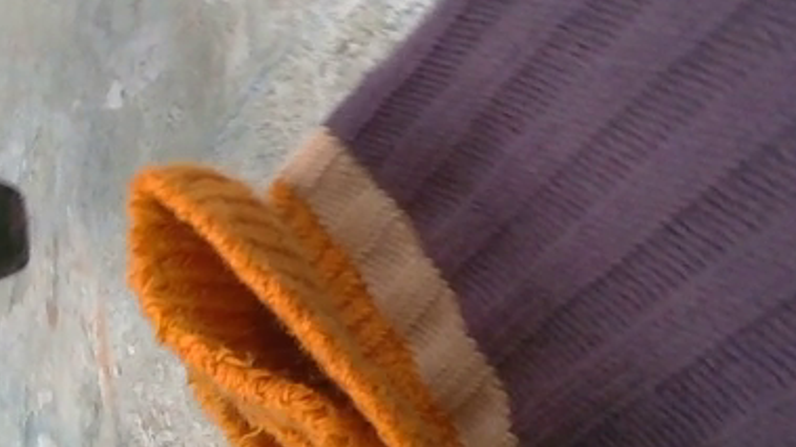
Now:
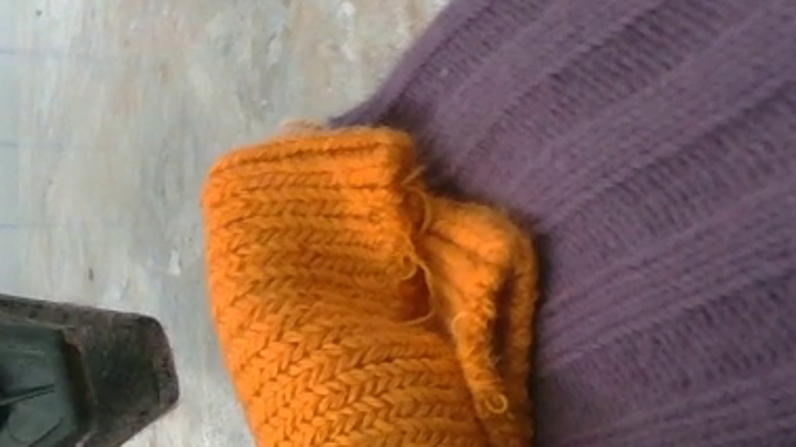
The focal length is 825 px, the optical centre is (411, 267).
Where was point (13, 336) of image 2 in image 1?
moved
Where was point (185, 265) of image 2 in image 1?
[131, 94]
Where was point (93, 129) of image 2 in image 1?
out of view
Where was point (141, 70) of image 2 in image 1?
out of view
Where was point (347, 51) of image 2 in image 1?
out of view
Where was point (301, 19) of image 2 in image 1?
out of view
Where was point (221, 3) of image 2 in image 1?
out of view
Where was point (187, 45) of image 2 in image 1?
out of view
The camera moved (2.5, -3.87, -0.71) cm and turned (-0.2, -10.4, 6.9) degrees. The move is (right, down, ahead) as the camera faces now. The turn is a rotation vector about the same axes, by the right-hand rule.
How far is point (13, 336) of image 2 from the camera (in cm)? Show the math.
Match in image 1: it moved, so can't triangulate
Depth ≈ 10.9 cm
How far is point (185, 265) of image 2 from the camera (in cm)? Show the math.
Match in image 1: (131, 94)
Lens distortion: small
With the camera's turn undone = (131, 94) rotated by (0.2, 10.4, -6.9) degrees = (272, 123)
Parallax in y = 123 - 265 = -142 px
Pixels from centre = 123 - 267 = -144 px
Depth = (focal length · move down - pixels from centre · move ahead) / parallax = (825 · (-3.87) - (-144) · (-0.71)) / (-142) = (-3192.75 - 102.24) / (-142) = -3294.99 / (-142) = 23.2 cm
